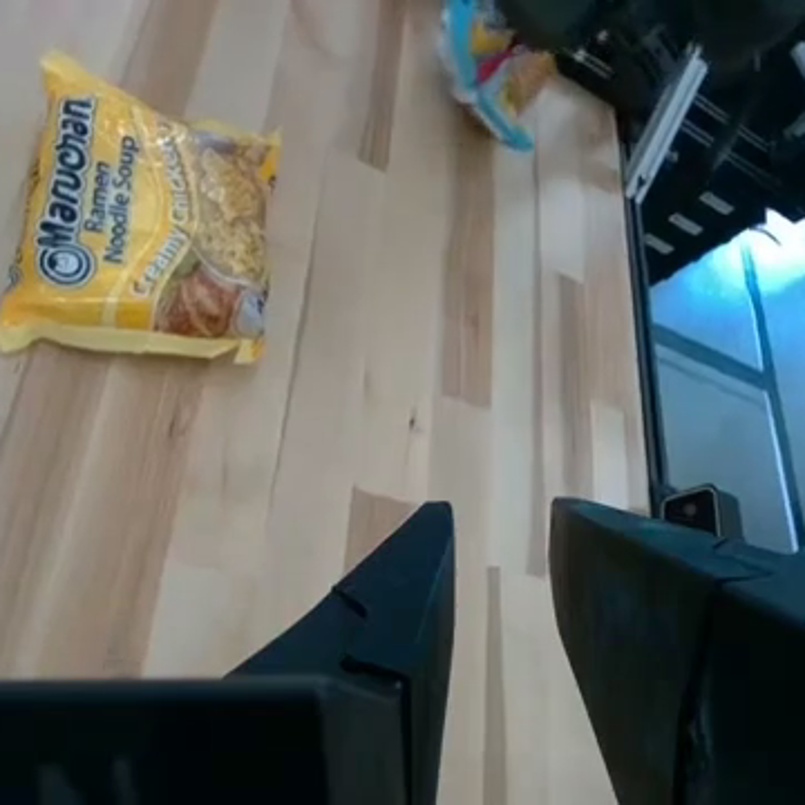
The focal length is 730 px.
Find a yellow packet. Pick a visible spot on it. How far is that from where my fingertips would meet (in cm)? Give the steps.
Where the fingertips would meet: pixel (501, 537), depth ≈ 11.0 cm
Yellow packet: pixel (141, 258), depth ≈ 33.3 cm
Forward = object depth - fingertip depth = 33.3 - 11.0 = 22.3 cm
Right of the fingertips ≈ -14.5 cm
Down from the fingertips ≈ -8.9 cm
Total distance = sqrt(forward^2 + right^2 + down^2) = sqrt(22.3^2 + (-14.5)^2 + (-8.9)^2) = 28.0 cm
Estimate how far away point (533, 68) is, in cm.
55.5
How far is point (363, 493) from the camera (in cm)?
39.2
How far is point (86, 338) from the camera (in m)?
0.325
